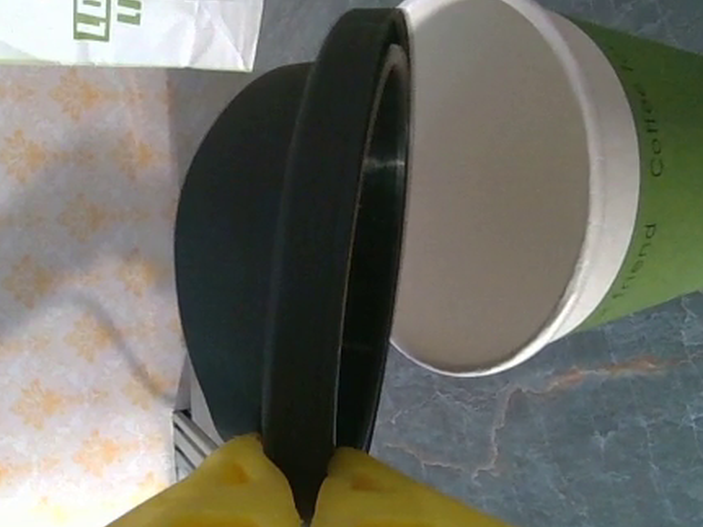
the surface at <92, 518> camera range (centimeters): 76.0
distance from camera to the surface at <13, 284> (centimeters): 69.5
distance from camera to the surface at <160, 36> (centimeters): 44.1
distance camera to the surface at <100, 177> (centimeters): 73.7
